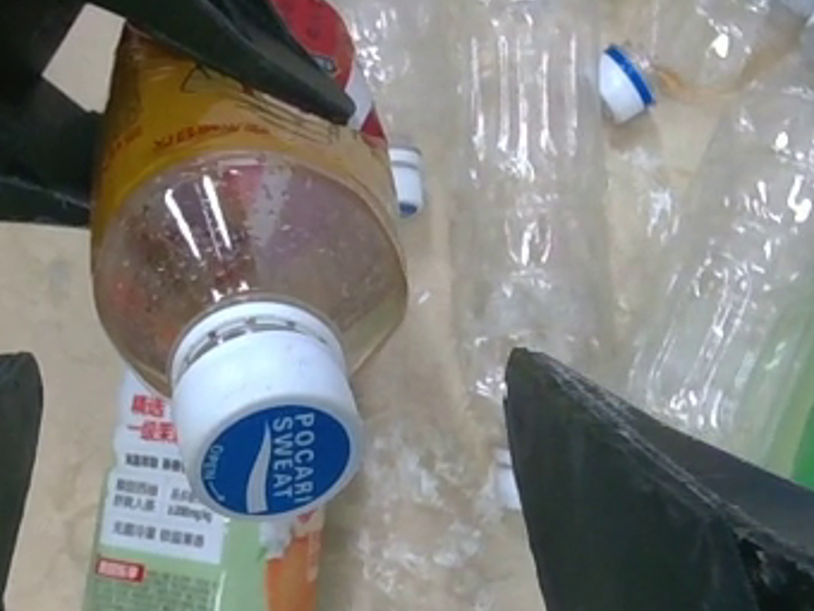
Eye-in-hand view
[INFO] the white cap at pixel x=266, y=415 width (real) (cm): 2.8
